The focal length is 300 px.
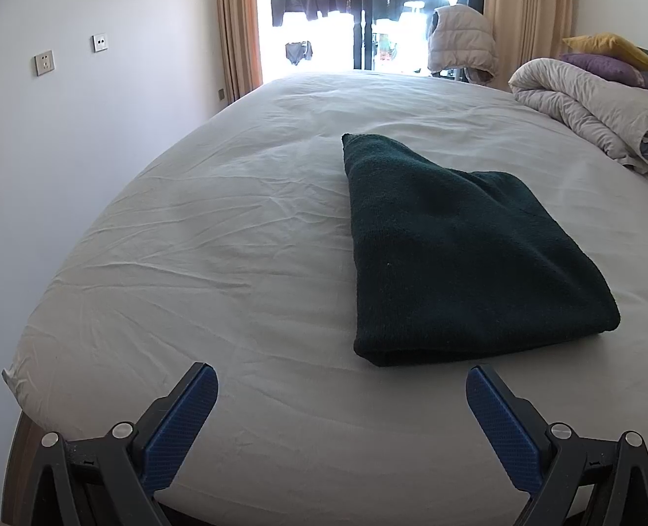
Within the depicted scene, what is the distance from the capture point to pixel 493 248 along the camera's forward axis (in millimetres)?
220

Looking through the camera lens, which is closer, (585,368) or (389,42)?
(585,368)

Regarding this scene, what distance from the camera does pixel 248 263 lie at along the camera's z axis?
0.273 metres

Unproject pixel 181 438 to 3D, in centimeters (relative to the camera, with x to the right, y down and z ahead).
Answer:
(-4.6, 5.5, 7.7)

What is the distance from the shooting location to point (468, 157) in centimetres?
46.5

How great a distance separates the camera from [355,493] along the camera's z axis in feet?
0.441

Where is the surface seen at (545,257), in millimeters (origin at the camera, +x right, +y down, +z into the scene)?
(194, -7, 216)

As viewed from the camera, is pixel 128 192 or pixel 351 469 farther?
pixel 128 192

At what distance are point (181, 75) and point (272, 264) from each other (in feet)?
6.271

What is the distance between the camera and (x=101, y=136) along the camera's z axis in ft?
3.193

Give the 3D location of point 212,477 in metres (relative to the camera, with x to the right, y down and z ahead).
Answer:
(-0.070, 0.129, 0.141)

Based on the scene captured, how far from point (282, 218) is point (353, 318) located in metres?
0.145

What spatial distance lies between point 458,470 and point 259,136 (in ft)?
1.814

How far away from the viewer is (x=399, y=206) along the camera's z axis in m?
0.244

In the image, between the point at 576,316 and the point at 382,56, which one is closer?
the point at 576,316

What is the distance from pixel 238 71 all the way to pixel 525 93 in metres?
2.013

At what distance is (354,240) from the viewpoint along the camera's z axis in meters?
0.234

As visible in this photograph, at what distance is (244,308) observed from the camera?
236 mm

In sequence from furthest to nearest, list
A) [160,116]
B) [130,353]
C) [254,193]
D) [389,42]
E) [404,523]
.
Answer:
1. [389,42]
2. [160,116]
3. [254,193]
4. [130,353]
5. [404,523]

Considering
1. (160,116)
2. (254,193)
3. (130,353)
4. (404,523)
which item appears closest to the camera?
(404,523)

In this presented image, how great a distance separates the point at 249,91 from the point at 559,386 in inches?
100.96

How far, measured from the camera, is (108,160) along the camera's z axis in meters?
1.056

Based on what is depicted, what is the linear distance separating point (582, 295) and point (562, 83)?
1.297 metres
